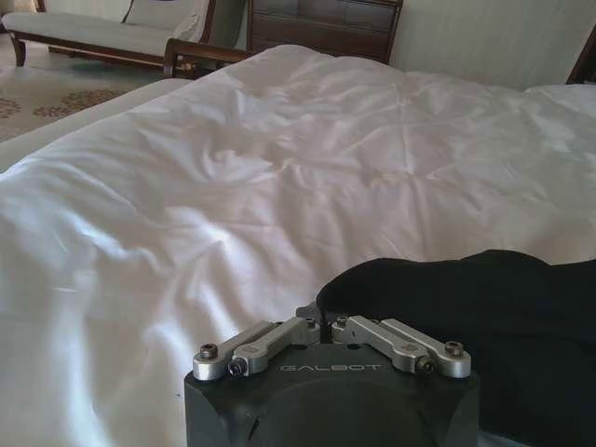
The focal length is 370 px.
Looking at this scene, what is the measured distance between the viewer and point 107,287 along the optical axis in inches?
11.30

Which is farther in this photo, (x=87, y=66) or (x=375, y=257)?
(x=87, y=66)

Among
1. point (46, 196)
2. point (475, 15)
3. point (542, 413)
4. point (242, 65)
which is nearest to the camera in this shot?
point (542, 413)

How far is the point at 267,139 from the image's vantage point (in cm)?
62.7

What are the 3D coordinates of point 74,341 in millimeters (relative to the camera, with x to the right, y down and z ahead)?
(-150, 76, 244)

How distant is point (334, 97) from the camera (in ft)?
2.899

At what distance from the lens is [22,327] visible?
24.1cm

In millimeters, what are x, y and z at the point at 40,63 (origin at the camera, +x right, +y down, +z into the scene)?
(-2178, -1378, 3073)

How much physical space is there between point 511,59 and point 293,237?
137.33 inches

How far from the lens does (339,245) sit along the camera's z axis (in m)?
0.366

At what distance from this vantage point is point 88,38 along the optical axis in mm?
2767

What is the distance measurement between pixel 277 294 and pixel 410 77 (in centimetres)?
123.0

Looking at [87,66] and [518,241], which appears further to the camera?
[87,66]

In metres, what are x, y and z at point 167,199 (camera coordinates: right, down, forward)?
(-0.150, -0.032, 0.417)

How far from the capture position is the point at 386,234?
1.324ft

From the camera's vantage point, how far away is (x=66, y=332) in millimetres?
248

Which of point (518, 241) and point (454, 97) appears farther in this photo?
point (454, 97)

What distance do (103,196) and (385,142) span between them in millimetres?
461

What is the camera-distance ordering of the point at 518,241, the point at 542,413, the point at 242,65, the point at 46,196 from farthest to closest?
the point at 242,65 → the point at 518,241 → the point at 46,196 → the point at 542,413

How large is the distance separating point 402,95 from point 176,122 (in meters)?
0.657

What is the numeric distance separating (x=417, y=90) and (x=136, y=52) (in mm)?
2467

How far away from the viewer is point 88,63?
10.722ft

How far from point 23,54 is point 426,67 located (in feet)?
10.904
